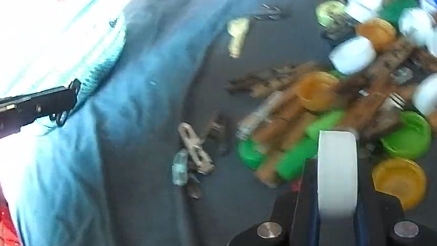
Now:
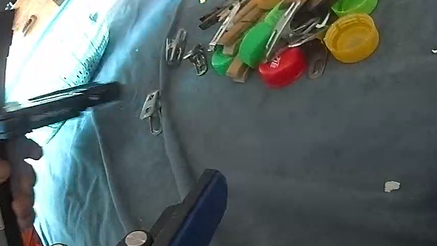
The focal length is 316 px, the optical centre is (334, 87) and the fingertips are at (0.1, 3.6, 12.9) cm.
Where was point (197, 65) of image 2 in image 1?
[217, 138]
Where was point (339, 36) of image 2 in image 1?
[386, 177]
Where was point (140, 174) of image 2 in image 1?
[144, 238]
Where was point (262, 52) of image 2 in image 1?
[301, 169]
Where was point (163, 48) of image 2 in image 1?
[183, 98]
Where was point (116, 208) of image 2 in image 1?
out of view
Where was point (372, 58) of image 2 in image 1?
[414, 211]
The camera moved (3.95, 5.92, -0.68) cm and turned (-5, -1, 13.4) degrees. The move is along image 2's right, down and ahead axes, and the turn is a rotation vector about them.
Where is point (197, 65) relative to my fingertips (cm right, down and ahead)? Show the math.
In image 1: (217, 138)
Lens distortion: too large to triangulate
Depth by eye ~ 25.0 cm
Right of the camera ~ -11.6 cm
Down from the camera ~ -1.9 cm
Offset = (right, down, depth) - fingertips = (-11.6, -1.9, 25.0) - (0.1, 3.6, 12.9) = (-11.7, -5.5, 12.1) cm
Would the fingertips close on that exact spot? no
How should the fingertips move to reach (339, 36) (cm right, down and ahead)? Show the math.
In image 1: (386, 177)
Lens distortion: small
Without the rotation = (386, 177) rotated by (5, 1, -13.4) degrees = (407, 134)
Shift in y = 134 - 36 = 98 px
Pixels from centre = 134 - 87 = 47 px
Depth = (focal length * move down - pixels from centre * move ahead) / shift = (316 * 5.92 - 47 * (-0.68)) / 98 = (1870.72 - (-31.96)) / 98 = 1902.68 / 98 = 19.4 cm
Right of the camera = (x - centre x) * depth / focal length = (339 - 334) * 19.4 / 316 = 0.3 cm
Down from the camera = (y - centre y) * depth / focal length = (36 - 87) * 19.4 / 316 = -3.1 cm
Offset = (right, down, depth) - fingertips = (0.3, -3.1, 19.4) - (0.1, 3.6, 12.9) = (0.2, -6.7, 6.5) cm
Would the fingertips close on that exact spot? no
